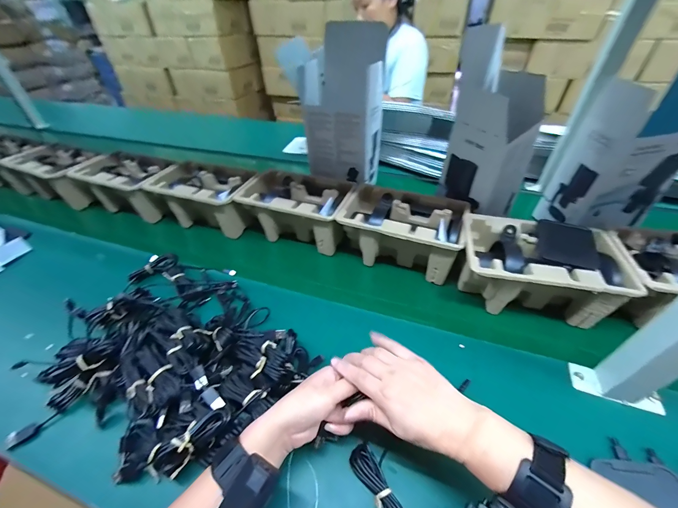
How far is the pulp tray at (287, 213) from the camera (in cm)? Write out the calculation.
Endpoints: (234, 200), (341, 226)
Physical span ≈ 24.2 cm
Span in the image = sqrt((341 - 234)^2 + (226 - 200)^2) = 110 px
Focal length ≈ 290 px
Distance from the camera = focal length * physical span / span in the image = 290 * 24.2 / 110 = 63.8 cm
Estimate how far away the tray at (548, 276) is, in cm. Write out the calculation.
Endpoints: (464, 260), (646, 289)
Physical span ≈ 30.5 cm
Span in the image = sqrt((646 - 464)^2 + (289 - 260)^2) = 184 px
Distance from the camera = focal length * physical span / span in the image = 290 * 30.5 / 184 = 48.1 cm
